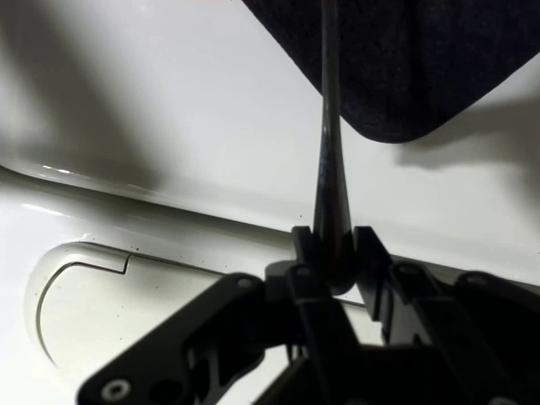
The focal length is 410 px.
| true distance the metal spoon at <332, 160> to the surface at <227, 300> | 0.070 metres. |
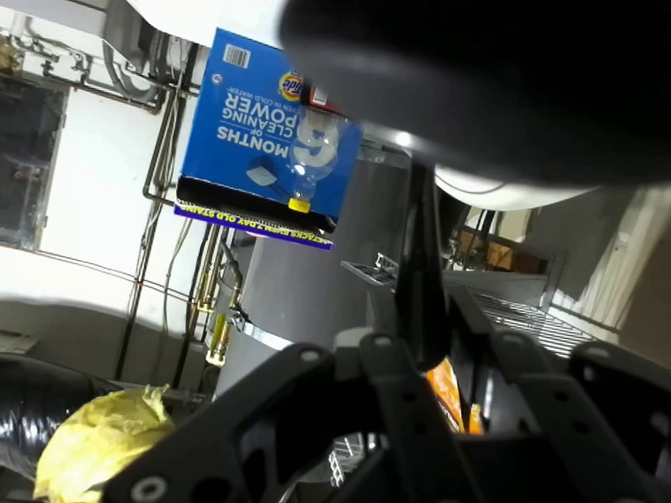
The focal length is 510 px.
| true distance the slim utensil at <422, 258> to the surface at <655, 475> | 0.081 metres. |
